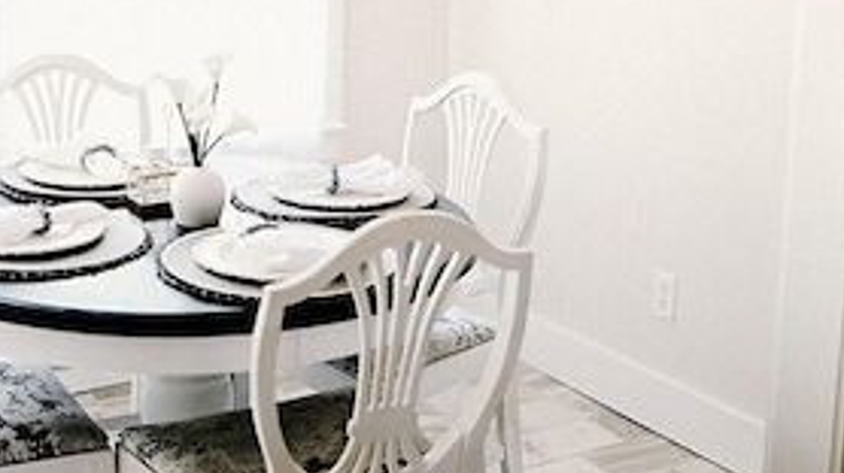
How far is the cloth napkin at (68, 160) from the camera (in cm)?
279.9
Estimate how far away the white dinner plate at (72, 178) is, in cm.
269.1
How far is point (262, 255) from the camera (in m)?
2.217
